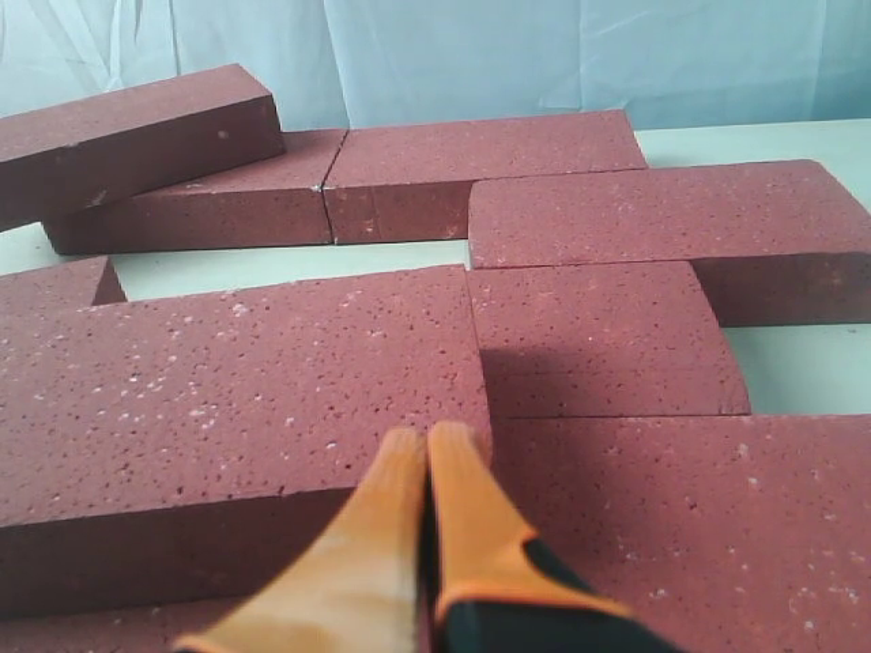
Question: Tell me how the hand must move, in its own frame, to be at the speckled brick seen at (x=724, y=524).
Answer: Right 10.6 cm, down 8.9 cm, forward 9.7 cm

